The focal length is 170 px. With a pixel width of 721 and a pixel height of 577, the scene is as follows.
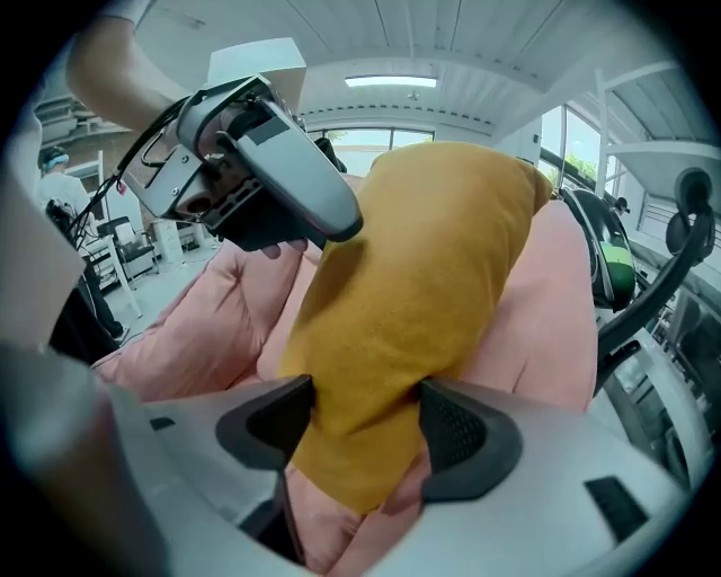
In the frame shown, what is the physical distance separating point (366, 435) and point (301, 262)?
366 millimetres

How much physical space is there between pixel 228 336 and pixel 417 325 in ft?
1.20

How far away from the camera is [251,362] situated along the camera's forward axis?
1.092 ft

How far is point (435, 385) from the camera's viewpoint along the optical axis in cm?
7.1

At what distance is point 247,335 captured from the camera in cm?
32.2

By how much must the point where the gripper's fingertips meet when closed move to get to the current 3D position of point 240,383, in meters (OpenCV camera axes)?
(-0.260, 0.144, 0.194)

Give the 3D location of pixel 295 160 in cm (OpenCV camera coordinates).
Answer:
(-3.2, -6.3, 6.6)

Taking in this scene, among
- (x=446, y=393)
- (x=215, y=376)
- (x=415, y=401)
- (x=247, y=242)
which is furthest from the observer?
(x=215, y=376)

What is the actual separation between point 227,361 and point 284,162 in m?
0.38

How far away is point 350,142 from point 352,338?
473.0 cm

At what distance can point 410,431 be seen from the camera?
8.0cm

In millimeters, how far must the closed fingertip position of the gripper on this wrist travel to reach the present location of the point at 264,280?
319

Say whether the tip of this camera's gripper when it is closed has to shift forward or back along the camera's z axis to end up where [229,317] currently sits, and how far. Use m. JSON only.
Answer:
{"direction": "forward", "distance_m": 0.186}

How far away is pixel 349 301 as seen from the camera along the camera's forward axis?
86 millimetres

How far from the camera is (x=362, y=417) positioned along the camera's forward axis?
7.9 centimetres

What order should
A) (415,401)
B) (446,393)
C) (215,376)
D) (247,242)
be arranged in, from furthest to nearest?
(215,376) → (247,242) → (415,401) → (446,393)

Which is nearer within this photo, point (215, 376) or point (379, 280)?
point (379, 280)

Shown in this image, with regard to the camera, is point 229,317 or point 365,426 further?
point 229,317

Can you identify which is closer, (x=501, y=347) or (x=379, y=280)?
(x=379, y=280)

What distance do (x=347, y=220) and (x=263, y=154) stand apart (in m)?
0.05

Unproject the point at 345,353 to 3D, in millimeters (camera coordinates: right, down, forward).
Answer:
(-9, 30, 83)

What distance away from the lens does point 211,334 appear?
0.26 metres

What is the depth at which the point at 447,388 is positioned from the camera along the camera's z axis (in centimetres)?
6.5

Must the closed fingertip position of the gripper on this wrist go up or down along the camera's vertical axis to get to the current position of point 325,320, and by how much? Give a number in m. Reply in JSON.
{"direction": "up", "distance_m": 0.038}

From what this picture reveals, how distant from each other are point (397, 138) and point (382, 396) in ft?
15.30

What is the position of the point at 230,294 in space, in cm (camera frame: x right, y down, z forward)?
(-27.4, 0.2, 30.2)

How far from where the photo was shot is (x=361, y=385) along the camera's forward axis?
8.0cm
